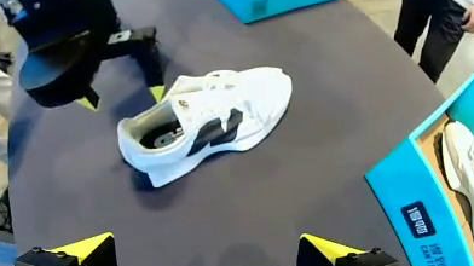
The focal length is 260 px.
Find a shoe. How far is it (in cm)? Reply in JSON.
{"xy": [209, 121], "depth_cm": 33.8}
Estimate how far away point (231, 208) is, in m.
0.372
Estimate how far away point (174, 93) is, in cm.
34.7
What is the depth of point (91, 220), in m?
0.388
